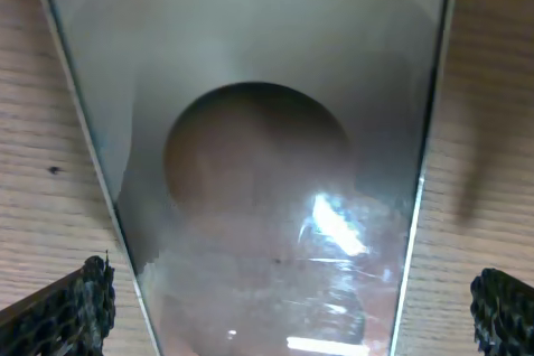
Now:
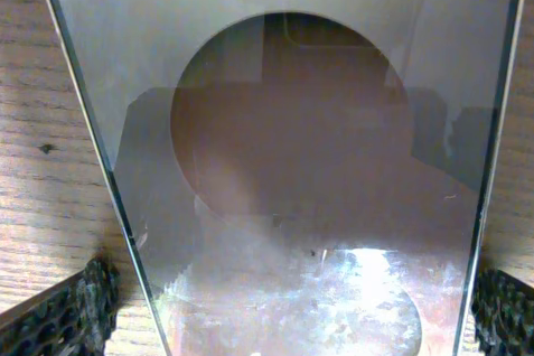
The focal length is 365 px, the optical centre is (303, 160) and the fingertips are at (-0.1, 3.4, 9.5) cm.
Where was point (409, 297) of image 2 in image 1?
[355, 295]
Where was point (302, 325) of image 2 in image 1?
[269, 317]
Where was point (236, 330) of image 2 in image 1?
[213, 321]
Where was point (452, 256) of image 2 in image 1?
[389, 265]
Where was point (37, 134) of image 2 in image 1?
[46, 159]
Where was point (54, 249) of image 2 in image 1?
[57, 250]
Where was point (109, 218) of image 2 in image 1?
[107, 227]
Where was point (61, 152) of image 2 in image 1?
[66, 173]
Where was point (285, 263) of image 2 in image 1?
[255, 269]
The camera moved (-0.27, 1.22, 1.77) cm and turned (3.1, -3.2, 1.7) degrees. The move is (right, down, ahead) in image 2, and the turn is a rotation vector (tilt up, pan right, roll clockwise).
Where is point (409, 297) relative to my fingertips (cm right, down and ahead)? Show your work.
Same point in image 1: (355, 295)
Lens distortion: small
Corrected for the turn = (355, 295) rotated by (-3.1, 3.2, -1.7) degrees = (382, 317)
Disparity in x = 382 - 409 = -27 px
Pixels from centre = 382 - 303 = 79 px
Depth = (focal length * move right - pixels from centre * move ahead) / disparity = (365 * (-0.27) - 79 * 1.77) / (-27) = (-98.55 - 139.83) / (-27) = -238.38 / (-27) = 8.8 cm
Right of the camera = (x - centre x) * depth / focal length = (409 - 303) * 8.8 / 365 = 2.6 cm
Down from the camera = (y - centre y) * depth / focal length = (297 - 160) * 8.8 / 365 = 3.3 cm
From the fingertips = (right, down, depth) - fingertips = (2.6, 3.3, 8.8) - (-0.1, 3.4, 9.5) = (2.7, -0.1, -0.7) cm
Between the fingers? maybe
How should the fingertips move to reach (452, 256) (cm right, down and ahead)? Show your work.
Same point in image 1: (389, 265)
Lens distortion: small
Corrected for the turn = (389, 265) rotated by (-3.1, 3.2, -1.7) degrees = (416, 286)
Disparity in x = 416 - 452 = -36 px
Pixels from centre = 416 - 303 = 113 px
Depth = (focal length * move right - pixels from centre * move ahead) / disparity = (365 * (-0.27) - 113 * 1.77) / (-36) = (-98.55 - 200.01) / (-36) = -298.56 / (-36) = 8.3 cm
Right of the camera = (x - centre x) * depth / focal length = (452 - 303) * 8.3 / 365 = 3.4 cm
Down from the camera = (y - centre y) * depth / focal length = (256 - 160) * 8.3 / 365 = 2.2 cm
From the fingertips = (right, down, depth) - fingertips = (3.4, 2.2, 8.3) - (-0.1, 3.4, 9.5) = (3.5, -1.2, -1.2) cm
Between the fingers? maybe
